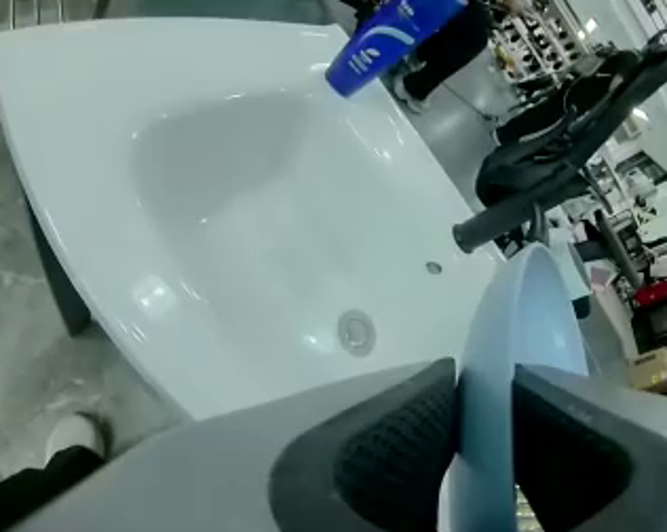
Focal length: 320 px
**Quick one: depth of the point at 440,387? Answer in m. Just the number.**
0.092

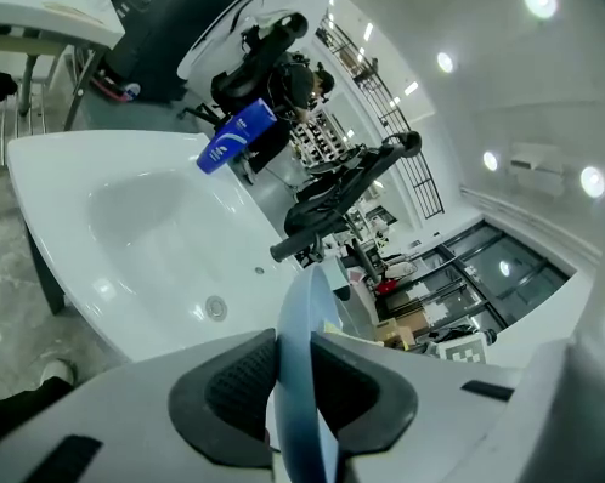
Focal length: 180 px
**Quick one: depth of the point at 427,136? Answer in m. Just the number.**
4.675

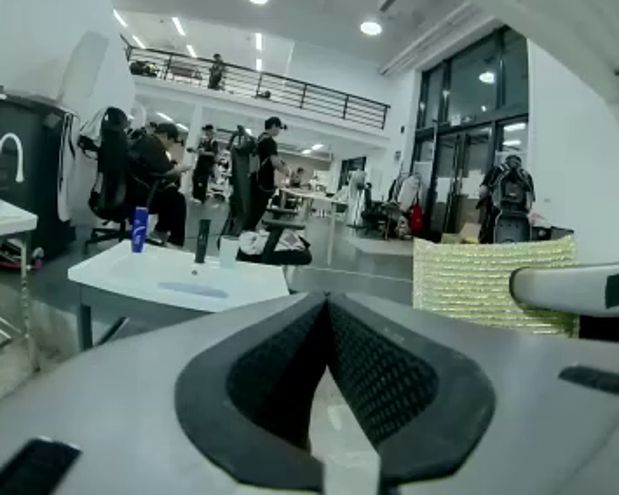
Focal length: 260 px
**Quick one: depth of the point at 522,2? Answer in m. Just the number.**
0.994

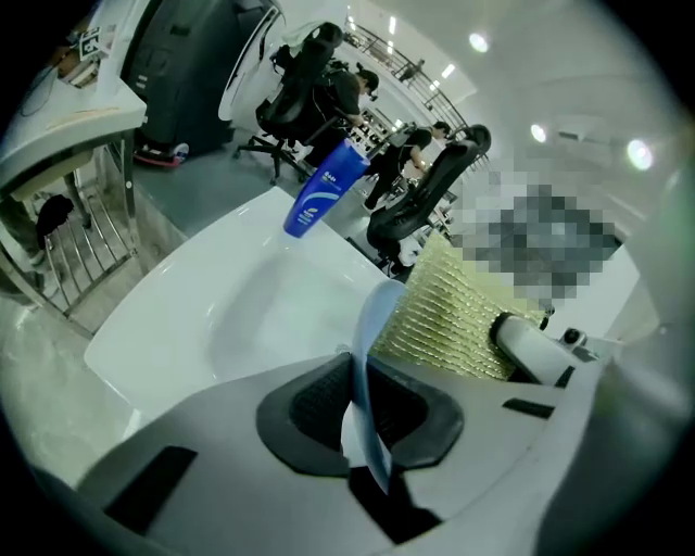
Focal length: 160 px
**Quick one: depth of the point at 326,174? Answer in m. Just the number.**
0.205

